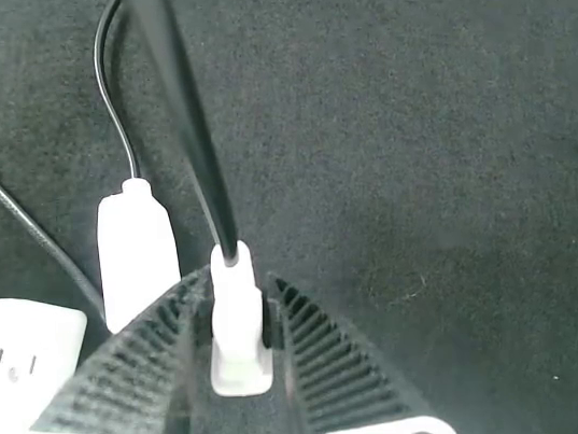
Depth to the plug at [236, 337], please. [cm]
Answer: 11.8 cm
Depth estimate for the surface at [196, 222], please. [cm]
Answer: 19.0 cm
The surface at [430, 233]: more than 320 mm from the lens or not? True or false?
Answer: false
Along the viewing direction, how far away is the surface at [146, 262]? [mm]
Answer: 165 mm
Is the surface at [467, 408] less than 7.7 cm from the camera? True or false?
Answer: false
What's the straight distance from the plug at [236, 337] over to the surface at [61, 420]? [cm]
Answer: 4.6 cm
